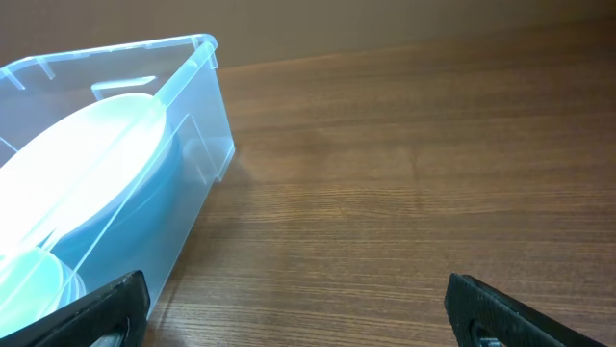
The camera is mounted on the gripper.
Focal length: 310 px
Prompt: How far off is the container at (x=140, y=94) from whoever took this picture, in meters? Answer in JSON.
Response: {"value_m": 0.341}

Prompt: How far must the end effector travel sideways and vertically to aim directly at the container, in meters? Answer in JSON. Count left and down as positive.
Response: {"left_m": 0.183, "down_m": -0.007}

